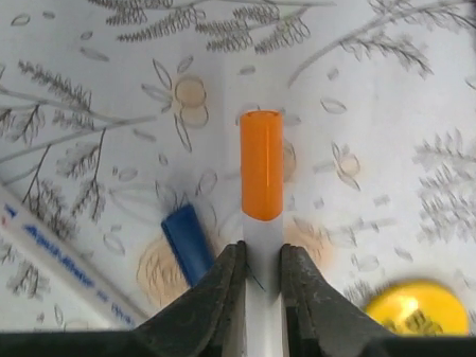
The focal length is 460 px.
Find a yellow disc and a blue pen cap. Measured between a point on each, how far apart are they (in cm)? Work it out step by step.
Yellow disc: at (418, 309), depth: about 19.4 cm
Blue pen cap: at (181, 226), depth: about 16.6 cm
Offset across the image: about 10.2 cm
Depth offset = 19.4 - 16.6 = 2.8 cm
Straight-line distance = sqrt(offset across the image^2 + depth offset^2) = sqrt(10.2^2 + 2.8^2) = 10.6 cm
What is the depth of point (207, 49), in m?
0.153
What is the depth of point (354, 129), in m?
0.168
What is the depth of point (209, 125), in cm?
16.2
